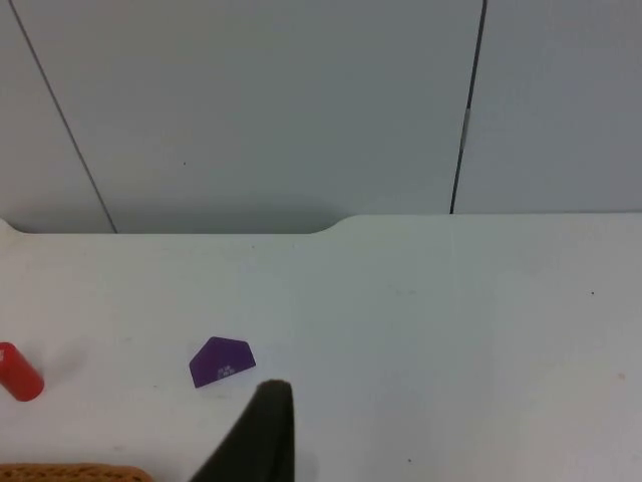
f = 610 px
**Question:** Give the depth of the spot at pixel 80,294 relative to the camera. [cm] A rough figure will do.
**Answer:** Its depth is about 67 centimeters.

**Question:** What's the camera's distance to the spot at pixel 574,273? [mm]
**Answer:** 648 millimeters or so.

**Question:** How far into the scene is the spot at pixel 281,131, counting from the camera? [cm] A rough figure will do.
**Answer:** It's about 63 centimeters away.

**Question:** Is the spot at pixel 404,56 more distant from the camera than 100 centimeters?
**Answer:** Nope

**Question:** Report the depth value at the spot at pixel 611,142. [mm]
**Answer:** The camera is 623 millimeters from the spot at pixel 611,142.

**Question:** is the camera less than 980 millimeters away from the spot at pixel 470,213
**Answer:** Yep

